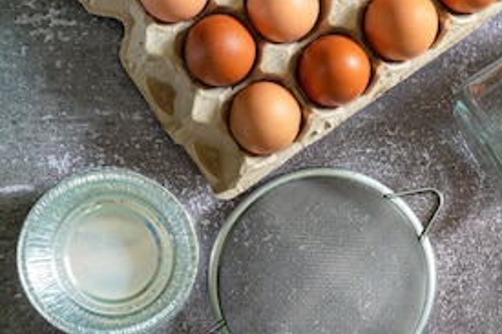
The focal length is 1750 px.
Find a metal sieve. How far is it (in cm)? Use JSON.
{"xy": [305, 292], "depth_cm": 106.2}
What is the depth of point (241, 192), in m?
1.058
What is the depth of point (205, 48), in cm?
99.4
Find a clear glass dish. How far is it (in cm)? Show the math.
Location: (106, 256)
Opposite edges: (17, 258), (198, 254)
Size in pixels = √((198 - 17)² + (258 - 254)²) = 181 px
Actual size ≈ 10.7 cm
Depth = focal length · actual size / size in pixels = 1750 · 10.7 / 181 = 103.5 cm
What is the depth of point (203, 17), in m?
1.010
